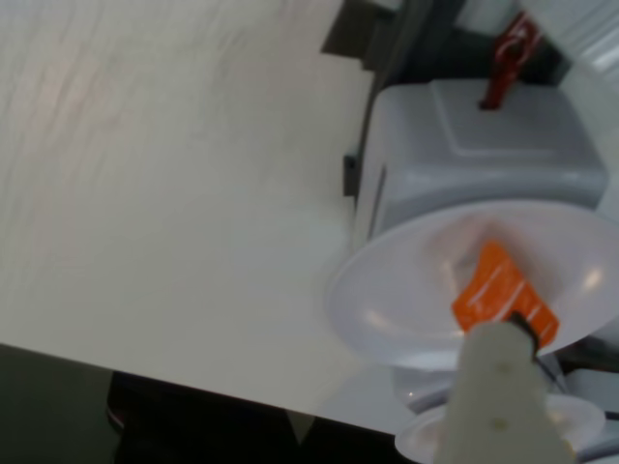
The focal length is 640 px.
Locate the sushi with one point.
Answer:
(496,289)

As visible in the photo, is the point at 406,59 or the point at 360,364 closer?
the point at 406,59

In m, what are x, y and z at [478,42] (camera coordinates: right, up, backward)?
(0.051, 0.065, -0.216)

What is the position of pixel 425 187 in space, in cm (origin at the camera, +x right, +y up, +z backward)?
(2.8, 1.3, -18.9)

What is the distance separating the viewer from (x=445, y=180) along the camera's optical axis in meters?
0.187

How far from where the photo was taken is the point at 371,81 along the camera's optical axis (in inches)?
9.60

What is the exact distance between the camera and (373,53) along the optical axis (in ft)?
0.764

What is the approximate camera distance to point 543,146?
0.194m

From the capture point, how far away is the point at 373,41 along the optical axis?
23.0 centimetres

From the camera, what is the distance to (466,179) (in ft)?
0.614

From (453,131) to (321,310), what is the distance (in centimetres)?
17.6

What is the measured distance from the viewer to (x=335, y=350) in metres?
0.384

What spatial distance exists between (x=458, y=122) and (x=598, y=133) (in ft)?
0.310

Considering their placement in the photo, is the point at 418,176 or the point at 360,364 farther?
the point at 360,364

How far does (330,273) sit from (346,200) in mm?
52

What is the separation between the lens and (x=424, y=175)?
0.614ft
